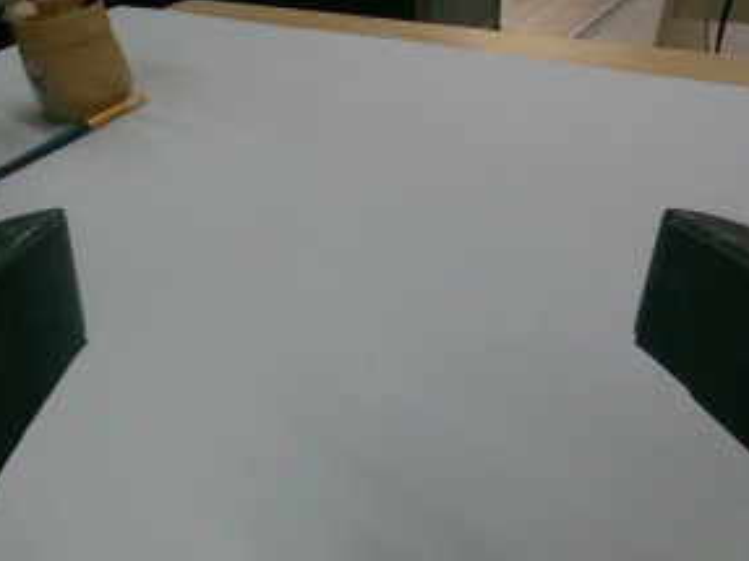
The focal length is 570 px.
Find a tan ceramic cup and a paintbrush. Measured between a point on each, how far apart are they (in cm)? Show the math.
Tan ceramic cup: pixel (69, 48), depth ≈ 40.2 cm
Paintbrush: pixel (139, 97), depth ≈ 44.3 cm
Difference in the image plane ≈ 4.5 cm
Depth difference = 44.3 - 40.2 = 4.1 cm
Total distance = √(difference in the image plane² + depth difference²) = √(4.5² + 4.1²) = 6.1 cm
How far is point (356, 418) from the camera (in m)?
0.195
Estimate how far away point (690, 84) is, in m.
0.348
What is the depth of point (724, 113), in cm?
31.4
